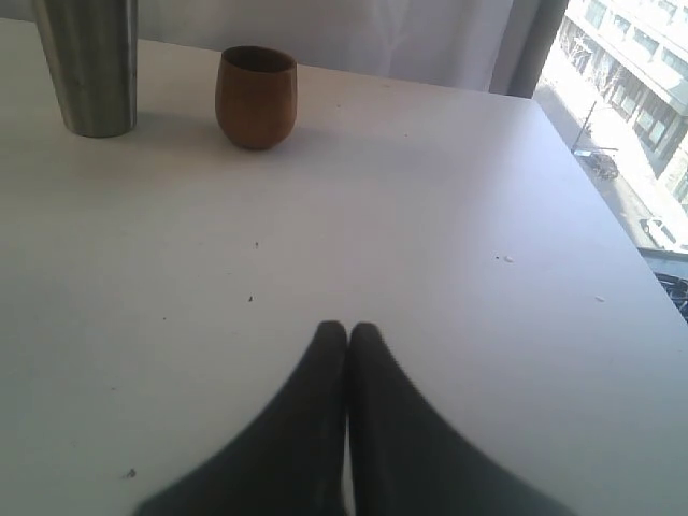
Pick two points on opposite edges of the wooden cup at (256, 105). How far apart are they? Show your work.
Physical size: about 9.7 cm
Edge pixels: (256, 46), (256, 149)
Size in pixels = 149 - 46 = 103 px
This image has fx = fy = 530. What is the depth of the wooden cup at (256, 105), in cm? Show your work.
Distance = focal length * physical size / size in pixels = 530 * 9.7 / 103 = 49.9 cm
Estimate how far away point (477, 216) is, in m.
0.463
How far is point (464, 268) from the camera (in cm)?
40.0
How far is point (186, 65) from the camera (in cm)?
64.3
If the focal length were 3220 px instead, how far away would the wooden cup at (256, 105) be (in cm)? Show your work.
Distance = focal length * physical size / size in pixels = 3220 * 9.7 / 103 = 303.2 cm
